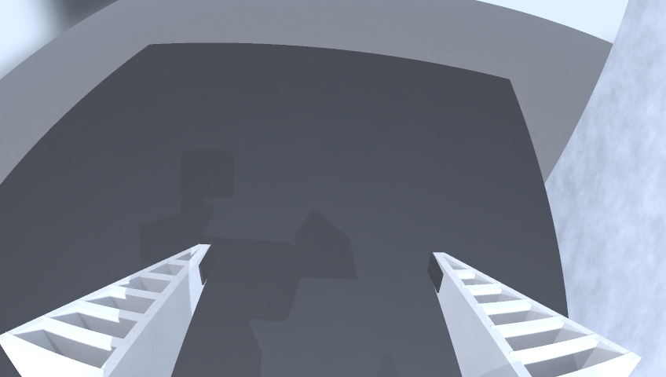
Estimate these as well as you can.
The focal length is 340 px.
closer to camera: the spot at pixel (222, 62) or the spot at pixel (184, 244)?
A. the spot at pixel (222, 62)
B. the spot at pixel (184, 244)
B
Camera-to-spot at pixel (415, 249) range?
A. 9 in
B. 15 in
B
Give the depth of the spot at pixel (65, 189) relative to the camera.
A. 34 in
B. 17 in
B
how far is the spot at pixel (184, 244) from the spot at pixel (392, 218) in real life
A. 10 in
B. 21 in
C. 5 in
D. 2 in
A
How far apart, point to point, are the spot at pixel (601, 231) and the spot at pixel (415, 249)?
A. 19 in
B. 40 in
A
